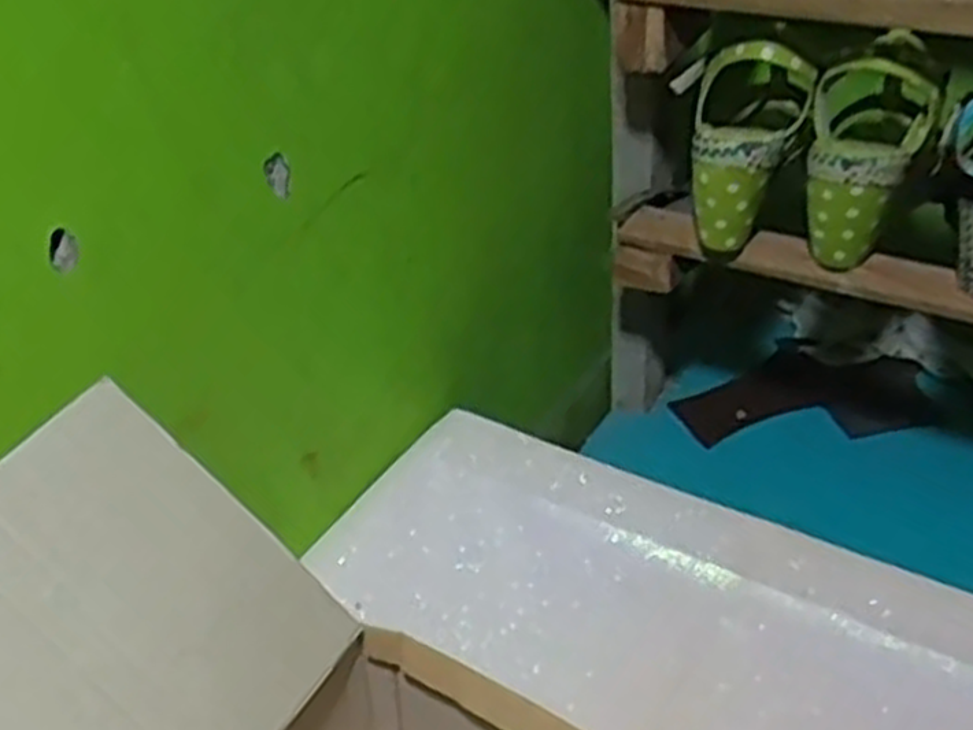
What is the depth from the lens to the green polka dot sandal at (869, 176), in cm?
73.0
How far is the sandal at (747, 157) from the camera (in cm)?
76.3
